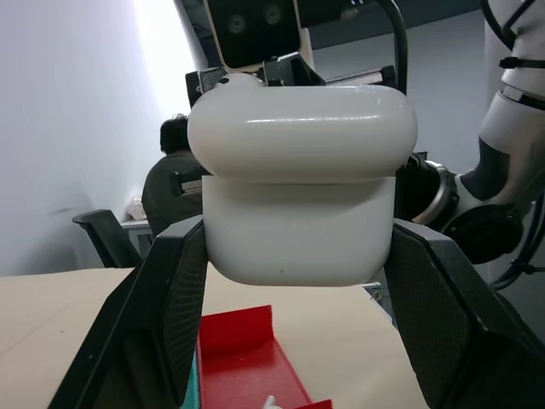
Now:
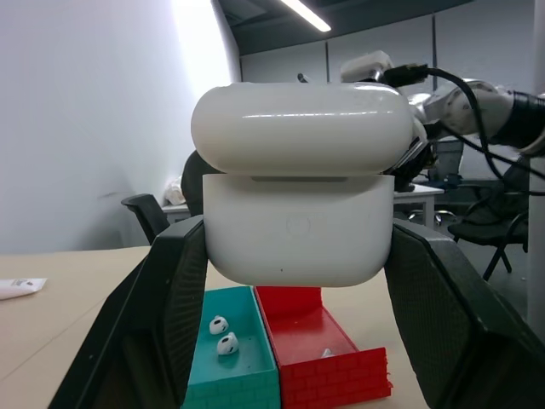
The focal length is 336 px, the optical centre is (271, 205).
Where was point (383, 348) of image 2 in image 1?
[329, 401]
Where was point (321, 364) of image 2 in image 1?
out of view
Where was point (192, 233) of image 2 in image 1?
on the gripper
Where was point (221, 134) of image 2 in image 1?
moved
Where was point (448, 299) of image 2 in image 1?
on the gripper
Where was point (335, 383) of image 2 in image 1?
out of view
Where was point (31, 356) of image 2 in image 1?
out of view
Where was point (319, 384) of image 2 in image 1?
out of view
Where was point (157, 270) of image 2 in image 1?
on the gripper
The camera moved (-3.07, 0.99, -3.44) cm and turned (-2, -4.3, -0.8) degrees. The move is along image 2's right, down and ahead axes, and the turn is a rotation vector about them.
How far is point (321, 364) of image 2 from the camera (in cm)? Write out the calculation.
Same point in image 1: out of view, so can't triangulate
Estimated depth ≈ 21.1 cm
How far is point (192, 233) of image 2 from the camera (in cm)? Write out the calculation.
Same point in image 1: it moves with the camera, so can't triangulate
Estimated depth ≈ 8.4 cm
